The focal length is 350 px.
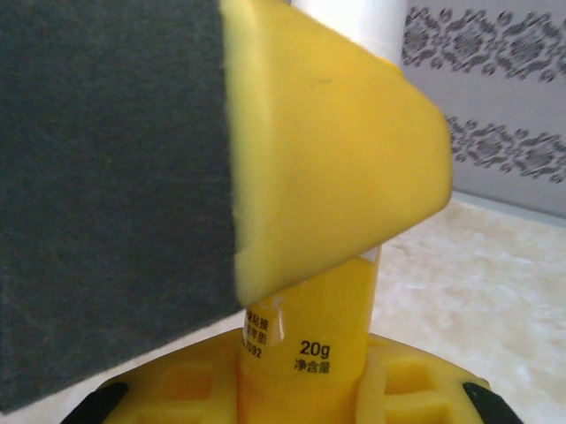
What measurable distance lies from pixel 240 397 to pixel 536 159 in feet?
1.734

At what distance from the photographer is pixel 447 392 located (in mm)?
60

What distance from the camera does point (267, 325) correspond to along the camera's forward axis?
60 mm

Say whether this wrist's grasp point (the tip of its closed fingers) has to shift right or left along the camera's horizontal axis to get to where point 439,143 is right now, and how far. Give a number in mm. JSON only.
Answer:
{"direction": "right", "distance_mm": 22}

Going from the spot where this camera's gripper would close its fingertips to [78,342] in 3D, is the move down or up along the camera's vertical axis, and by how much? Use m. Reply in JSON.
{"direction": "up", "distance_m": 0.021}

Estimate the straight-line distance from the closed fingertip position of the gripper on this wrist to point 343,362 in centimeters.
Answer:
3.5

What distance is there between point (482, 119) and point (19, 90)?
521mm

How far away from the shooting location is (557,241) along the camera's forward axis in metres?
0.444

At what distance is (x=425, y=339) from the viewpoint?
0.385m

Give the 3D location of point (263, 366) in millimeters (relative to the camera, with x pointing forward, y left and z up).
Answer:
(61, 3, -26)

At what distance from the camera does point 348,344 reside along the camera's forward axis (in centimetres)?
6.1

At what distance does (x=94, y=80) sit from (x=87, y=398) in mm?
53

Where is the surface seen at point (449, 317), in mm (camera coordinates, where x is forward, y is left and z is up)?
(397, -191, -117)

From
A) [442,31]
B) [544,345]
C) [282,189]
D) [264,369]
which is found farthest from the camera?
[442,31]

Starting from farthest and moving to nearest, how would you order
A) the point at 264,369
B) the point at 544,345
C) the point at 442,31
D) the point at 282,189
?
the point at 442,31 → the point at 544,345 → the point at 264,369 → the point at 282,189

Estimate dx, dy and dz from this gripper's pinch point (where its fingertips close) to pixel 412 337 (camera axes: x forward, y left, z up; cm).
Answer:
(29.5, -14.4, -10.2)

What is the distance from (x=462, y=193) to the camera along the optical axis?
53.0cm

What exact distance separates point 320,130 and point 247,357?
0.046 meters

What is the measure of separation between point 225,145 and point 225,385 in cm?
4.7

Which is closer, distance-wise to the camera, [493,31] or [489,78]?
[493,31]

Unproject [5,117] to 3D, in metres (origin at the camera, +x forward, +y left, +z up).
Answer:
(0.038, 0.031, 0.011)

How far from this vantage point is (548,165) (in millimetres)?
451

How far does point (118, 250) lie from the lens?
3.8cm

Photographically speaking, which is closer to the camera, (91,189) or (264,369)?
(91,189)

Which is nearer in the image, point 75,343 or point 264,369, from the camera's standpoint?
point 75,343

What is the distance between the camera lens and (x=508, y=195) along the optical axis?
505 millimetres

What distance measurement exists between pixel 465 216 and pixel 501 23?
0.241 m
